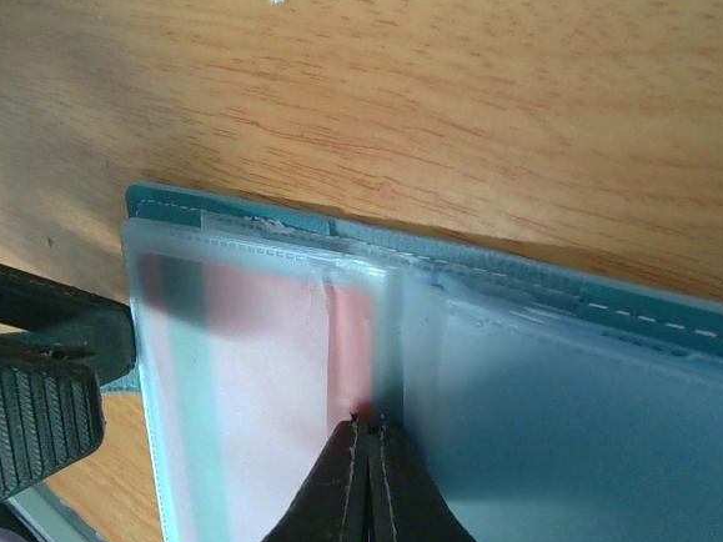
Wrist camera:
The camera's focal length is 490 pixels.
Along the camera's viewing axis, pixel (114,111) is 116 mm out.
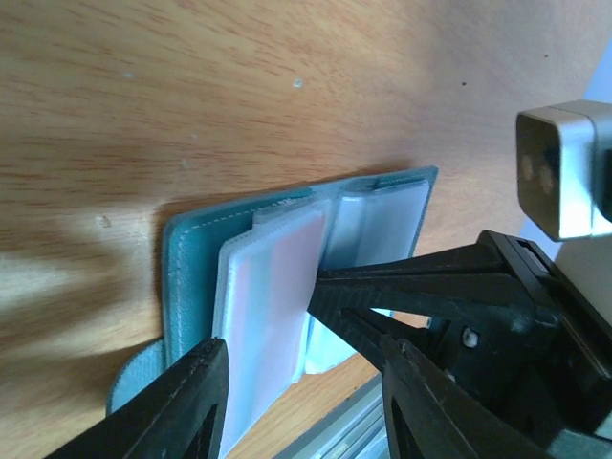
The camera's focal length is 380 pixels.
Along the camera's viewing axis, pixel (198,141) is 96 mm out.
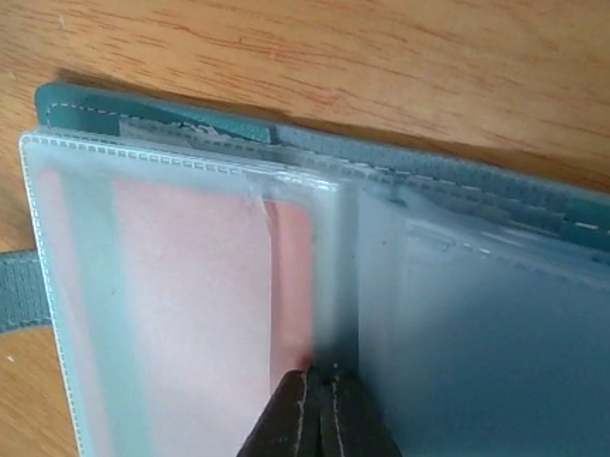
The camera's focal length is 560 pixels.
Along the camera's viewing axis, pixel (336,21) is 74 mm out.
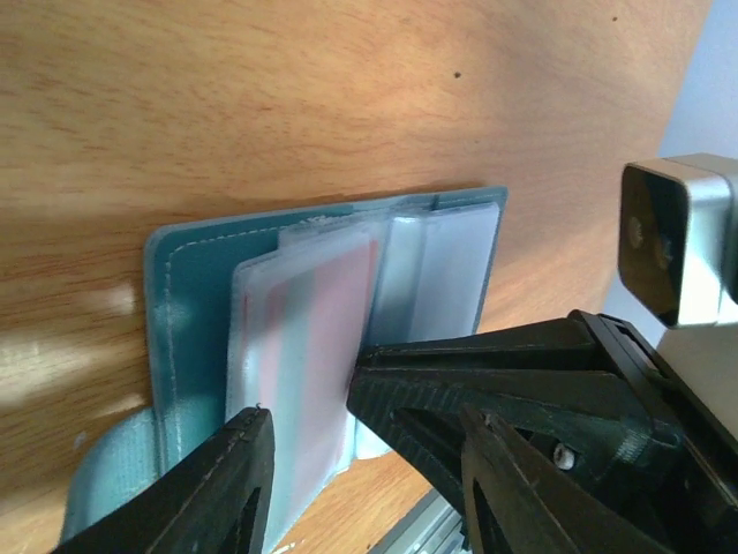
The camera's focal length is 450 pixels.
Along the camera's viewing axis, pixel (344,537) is 203 mm out.
